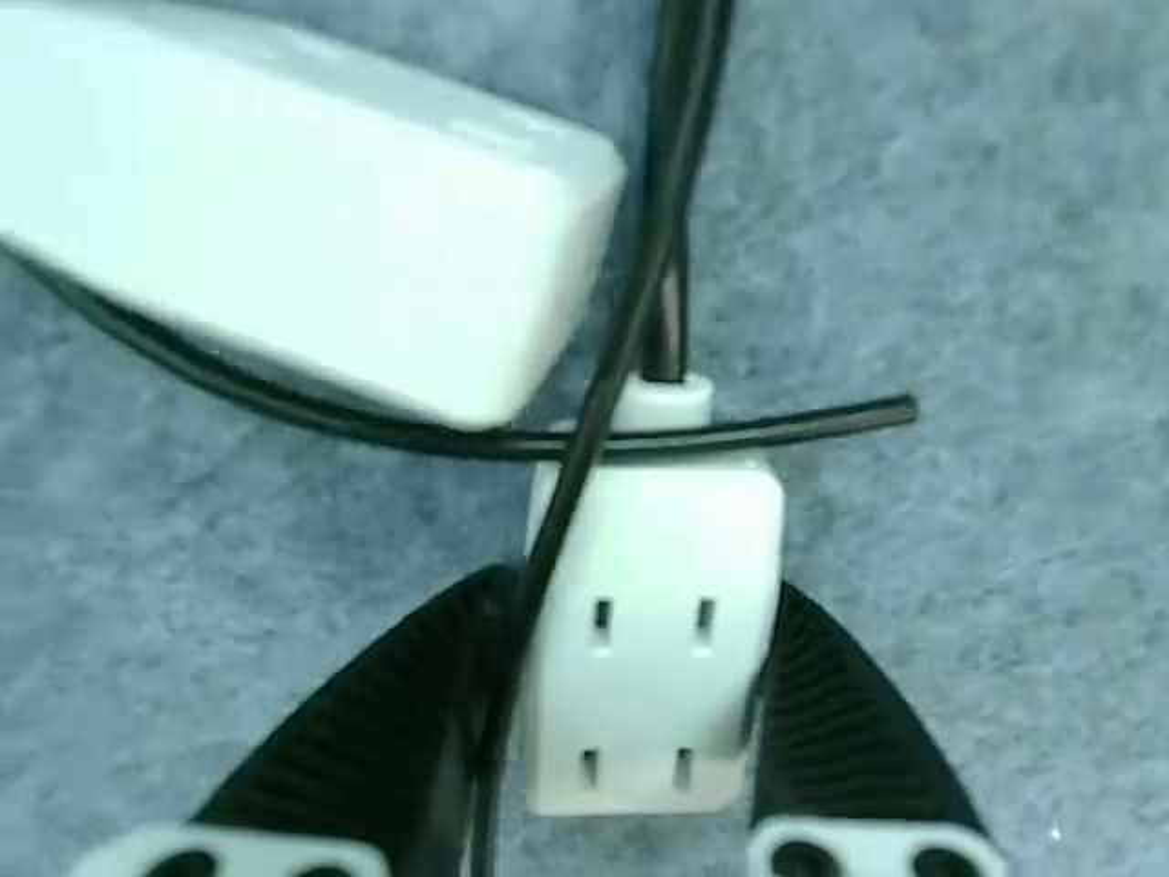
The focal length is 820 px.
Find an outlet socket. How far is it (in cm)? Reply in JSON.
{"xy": [649, 623], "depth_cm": 10.2}
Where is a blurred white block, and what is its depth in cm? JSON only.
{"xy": [313, 220], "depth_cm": 6.9}
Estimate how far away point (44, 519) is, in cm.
11.1
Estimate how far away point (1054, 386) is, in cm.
10.5
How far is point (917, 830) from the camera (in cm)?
7.8
